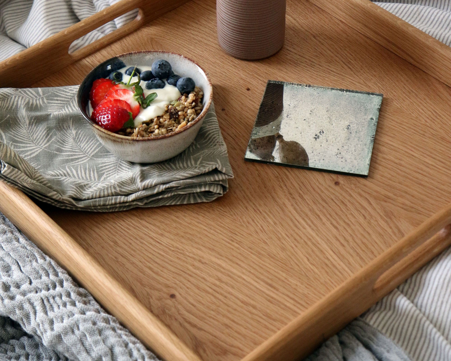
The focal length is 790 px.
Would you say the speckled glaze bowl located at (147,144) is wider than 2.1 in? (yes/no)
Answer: Yes.
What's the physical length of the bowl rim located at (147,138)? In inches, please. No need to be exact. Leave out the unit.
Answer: 4
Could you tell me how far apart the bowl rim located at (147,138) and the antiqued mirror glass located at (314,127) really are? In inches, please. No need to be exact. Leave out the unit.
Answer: 6
